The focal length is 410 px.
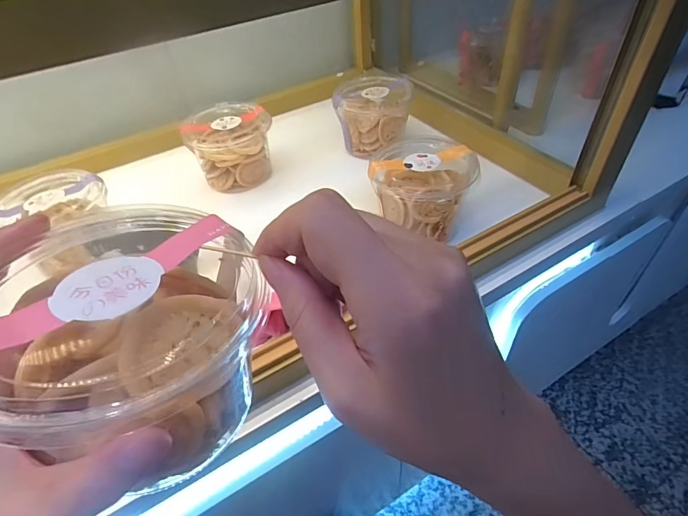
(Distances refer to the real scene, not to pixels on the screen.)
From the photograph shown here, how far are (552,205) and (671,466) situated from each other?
2.495 feet

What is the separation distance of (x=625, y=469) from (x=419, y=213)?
81.0 cm

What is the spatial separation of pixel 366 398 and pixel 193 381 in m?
0.069

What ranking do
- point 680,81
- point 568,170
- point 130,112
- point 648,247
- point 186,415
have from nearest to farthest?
point 186,415 < point 568,170 < point 680,81 < point 648,247 < point 130,112

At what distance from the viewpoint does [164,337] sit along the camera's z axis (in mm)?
164

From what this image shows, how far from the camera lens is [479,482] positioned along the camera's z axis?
0.503ft

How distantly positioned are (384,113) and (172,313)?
1.566ft

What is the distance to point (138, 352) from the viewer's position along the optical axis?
0.154 meters

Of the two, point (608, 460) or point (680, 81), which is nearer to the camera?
point (680, 81)

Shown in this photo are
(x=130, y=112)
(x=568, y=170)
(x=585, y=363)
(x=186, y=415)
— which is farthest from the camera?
(x=585, y=363)

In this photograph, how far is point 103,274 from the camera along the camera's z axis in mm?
165

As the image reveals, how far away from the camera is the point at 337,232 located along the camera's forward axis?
12.6 cm

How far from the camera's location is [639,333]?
1.082m

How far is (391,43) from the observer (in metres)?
0.809

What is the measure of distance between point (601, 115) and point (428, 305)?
1.382ft

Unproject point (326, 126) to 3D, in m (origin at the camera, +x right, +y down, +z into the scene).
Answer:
(-0.028, -0.212, 0.659)

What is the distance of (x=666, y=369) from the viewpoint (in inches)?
39.85

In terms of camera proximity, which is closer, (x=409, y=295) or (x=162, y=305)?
(x=409, y=295)

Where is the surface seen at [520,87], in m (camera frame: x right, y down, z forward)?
(0.273, -0.263, 0.634)

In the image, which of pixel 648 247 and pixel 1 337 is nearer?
pixel 1 337

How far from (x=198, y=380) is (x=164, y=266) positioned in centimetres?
4.9

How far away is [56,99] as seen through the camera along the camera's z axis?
763 mm

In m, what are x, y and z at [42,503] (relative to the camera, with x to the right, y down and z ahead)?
(-0.104, 0.084, 0.141)
